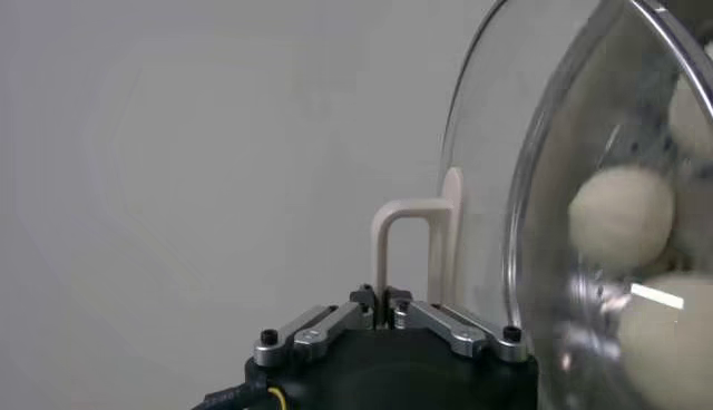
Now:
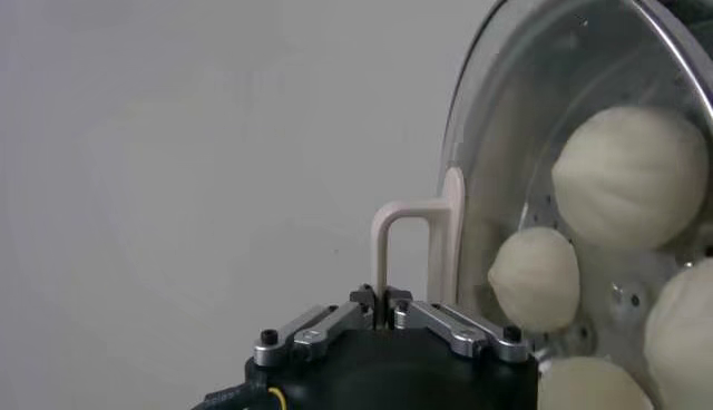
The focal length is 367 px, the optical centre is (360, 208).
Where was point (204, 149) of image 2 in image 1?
[268, 86]
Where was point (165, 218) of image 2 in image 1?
[220, 150]
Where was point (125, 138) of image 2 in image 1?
[193, 65]
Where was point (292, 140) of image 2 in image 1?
[356, 87]
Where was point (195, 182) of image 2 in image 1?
[255, 117]
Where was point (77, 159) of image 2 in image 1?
[143, 81]
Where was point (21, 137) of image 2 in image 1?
[94, 52]
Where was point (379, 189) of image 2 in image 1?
[434, 147]
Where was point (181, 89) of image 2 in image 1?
[254, 23]
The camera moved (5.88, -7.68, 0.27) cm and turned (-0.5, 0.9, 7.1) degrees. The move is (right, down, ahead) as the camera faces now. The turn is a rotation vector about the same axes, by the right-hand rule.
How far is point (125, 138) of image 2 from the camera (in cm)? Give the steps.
Same point in image 1: (193, 65)
Lens distortion: small
Corrected for the turn = (193, 65) rotated by (0.5, -0.9, -7.1) degrees = (169, 83)
Shift in y = 83 - 138 = -55 px
Pixels from centre = 83 - 208 = -125 px
Depth = (focal length * move down - pixels from centre * move ahead) / shift = (367 * (-7.68) - (-125) * 0.27) / (-55) = (-2818.56 - (-33.75)) / (-55) = -2784.81 / (-55) = 50.6 cm
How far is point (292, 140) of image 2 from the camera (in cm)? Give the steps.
Same point in image 1: (356, 87)
Lens distortion: small
Corrected for the turn = (356, 87) rotated by (0.5, -0.9, -7.1) degrees = (335, 85)
Shift in y = 85 - 140 = -55 px
Pixels from centre = 85 - 208 = -123 px
Depth = (focal length * move down - pixels from centre * move ahead) / shift = (367 * (-7.68) - (-123) * 0.27) / (-55) = (-2818.56 - (-33.21)) / (-55) = -2785.35 / (-55) = 50.6 cm
